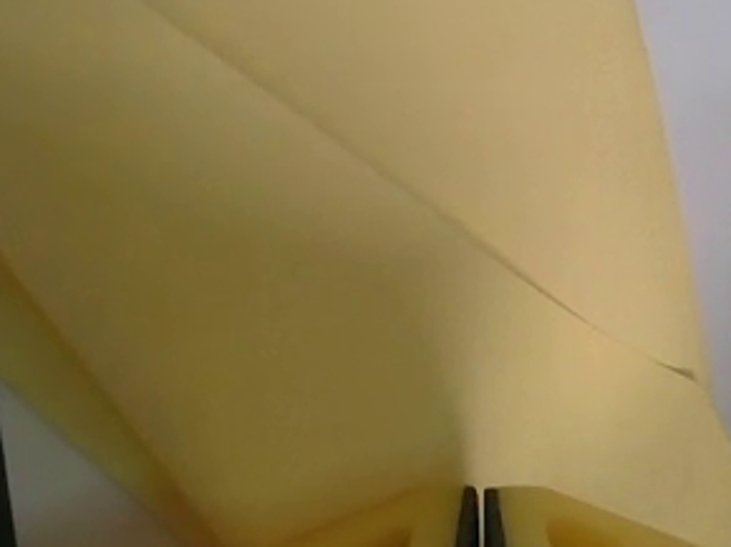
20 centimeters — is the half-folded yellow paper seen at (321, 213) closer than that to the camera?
Yes
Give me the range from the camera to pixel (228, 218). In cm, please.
Pixel (228, 218) sits about 7.9 centimeters away.
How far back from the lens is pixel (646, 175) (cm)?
Depth: 10.8 centimeters.
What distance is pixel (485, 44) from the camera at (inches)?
3.7 inches.
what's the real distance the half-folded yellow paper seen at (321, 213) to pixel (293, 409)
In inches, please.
It comes to 0.6 inches.
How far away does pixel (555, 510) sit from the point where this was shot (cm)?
I'd estimate 8.3 centimeters.
